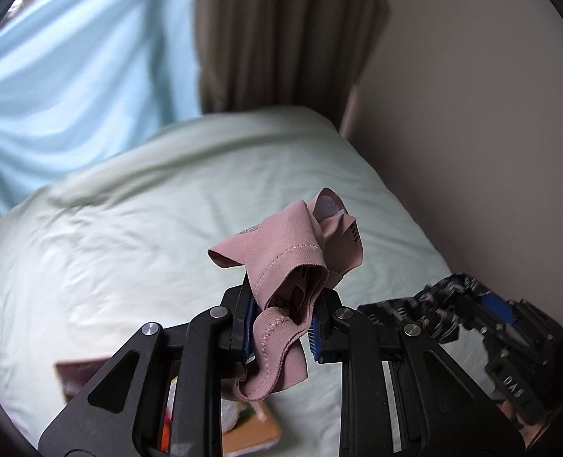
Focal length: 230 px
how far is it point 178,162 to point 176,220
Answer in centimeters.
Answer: About 14.9 centimeters apart.
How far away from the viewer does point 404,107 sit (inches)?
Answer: Roughly 21.6 inches.
